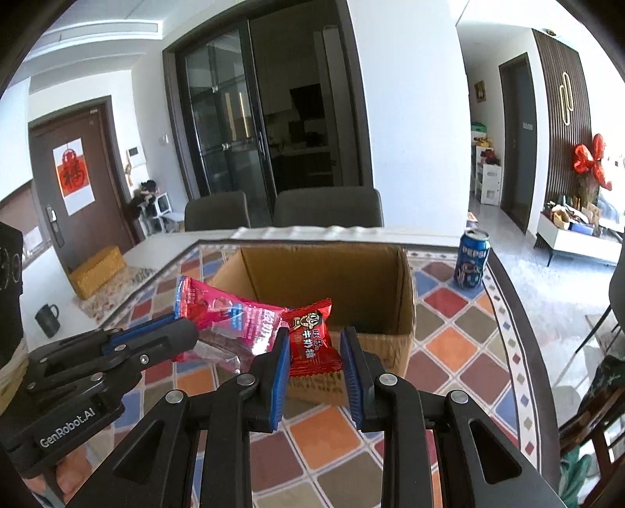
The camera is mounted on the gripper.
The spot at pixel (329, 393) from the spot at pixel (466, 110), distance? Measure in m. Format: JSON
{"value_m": 1.429}
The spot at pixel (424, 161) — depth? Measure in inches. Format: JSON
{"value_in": 45.2}
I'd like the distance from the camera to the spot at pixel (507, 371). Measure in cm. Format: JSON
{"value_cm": 24.2}
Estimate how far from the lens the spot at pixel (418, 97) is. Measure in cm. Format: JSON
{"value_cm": 95.2}
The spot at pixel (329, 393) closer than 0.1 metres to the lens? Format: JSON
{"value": false}
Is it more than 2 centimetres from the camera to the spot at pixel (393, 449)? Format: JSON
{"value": true}
